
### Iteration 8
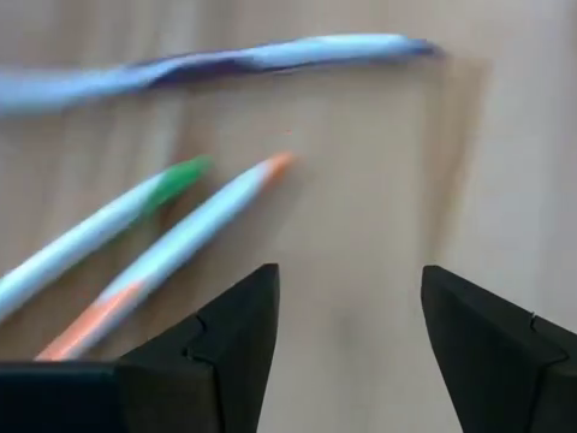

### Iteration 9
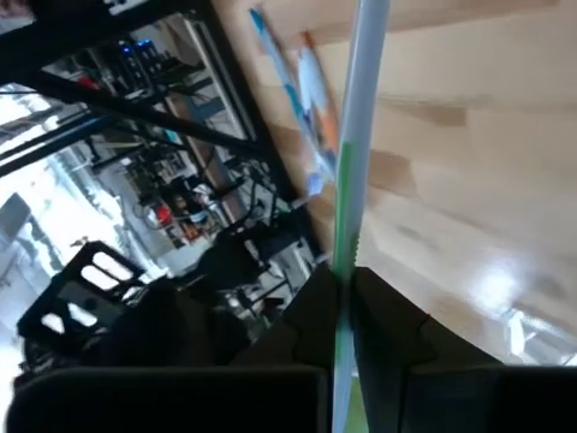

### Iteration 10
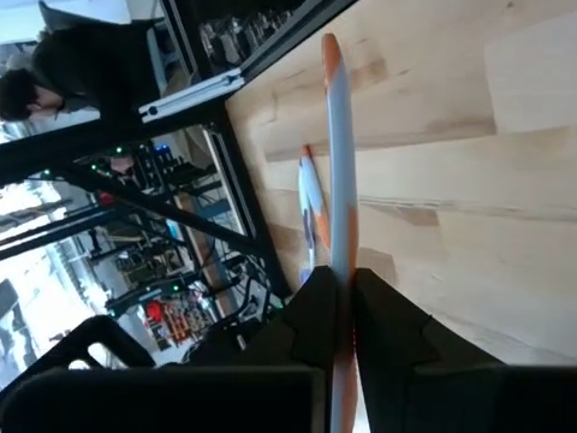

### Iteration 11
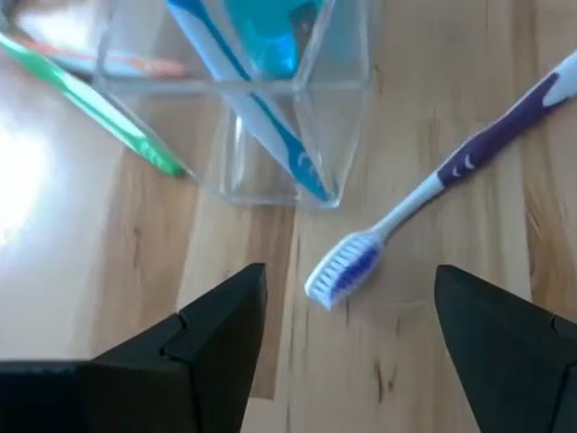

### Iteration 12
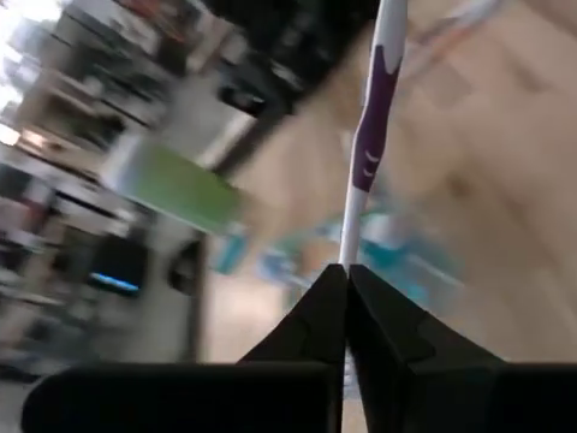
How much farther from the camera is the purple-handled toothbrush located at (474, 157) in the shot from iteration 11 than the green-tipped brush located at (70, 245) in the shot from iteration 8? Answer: 0.029 metres
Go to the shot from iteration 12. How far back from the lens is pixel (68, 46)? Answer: 4.013 metres
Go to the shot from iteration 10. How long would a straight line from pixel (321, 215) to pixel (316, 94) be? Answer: 0.124 metres
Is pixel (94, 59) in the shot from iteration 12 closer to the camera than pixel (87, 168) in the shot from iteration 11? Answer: Nope
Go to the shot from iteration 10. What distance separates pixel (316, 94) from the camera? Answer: 0.324 metres
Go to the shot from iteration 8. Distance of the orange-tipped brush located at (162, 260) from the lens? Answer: 0.133 metres
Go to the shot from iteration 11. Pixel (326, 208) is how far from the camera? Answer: 0.161 metres
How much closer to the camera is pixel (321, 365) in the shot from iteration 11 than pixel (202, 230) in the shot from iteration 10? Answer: 0.425 metres
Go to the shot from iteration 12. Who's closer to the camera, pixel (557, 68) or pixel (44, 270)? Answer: Pixel (557, 68)
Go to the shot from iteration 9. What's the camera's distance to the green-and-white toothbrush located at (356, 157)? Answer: 0.089 metres
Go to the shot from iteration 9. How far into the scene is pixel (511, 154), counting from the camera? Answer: 0.195 metres
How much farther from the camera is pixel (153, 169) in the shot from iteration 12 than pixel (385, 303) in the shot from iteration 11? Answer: 0.514 metres
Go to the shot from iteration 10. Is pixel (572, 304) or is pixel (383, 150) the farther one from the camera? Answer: Pixel (383, 150)
